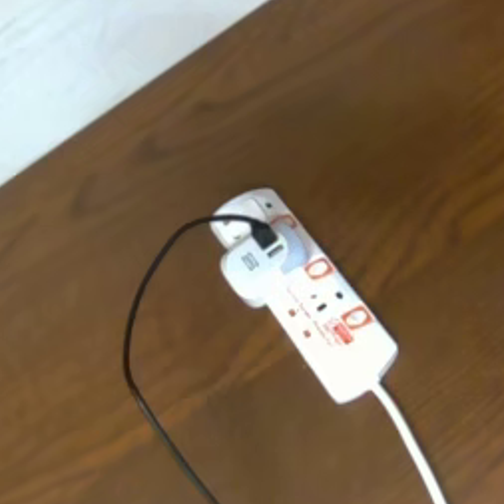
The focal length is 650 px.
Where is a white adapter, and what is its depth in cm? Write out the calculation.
Pixel: (283, 277)
Opposite edges: (223, 205), (378, 384)
Size in the image = sqrt((378 - 223)^2 + (384 - 205)^2) = 237 px
Real size ≈ 20.7 cm
Depth = focal length * real size / size in the image = 650 * 20.7 / 237 = 56.8 cm
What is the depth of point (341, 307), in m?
0.527
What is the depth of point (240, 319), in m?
0.577
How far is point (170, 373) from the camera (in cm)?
57.8
